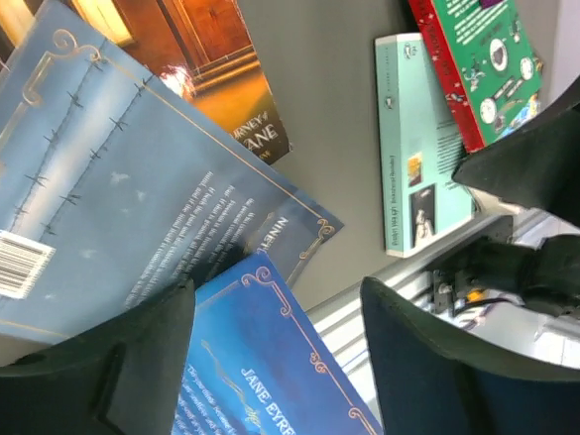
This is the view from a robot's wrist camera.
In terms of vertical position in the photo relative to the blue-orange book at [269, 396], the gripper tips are further up.
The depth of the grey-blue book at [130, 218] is 0.198 m.
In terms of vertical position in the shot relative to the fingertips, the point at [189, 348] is further down.
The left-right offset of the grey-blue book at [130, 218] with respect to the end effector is 0.075 m left.
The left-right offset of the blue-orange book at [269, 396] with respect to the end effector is 0.003 m left.
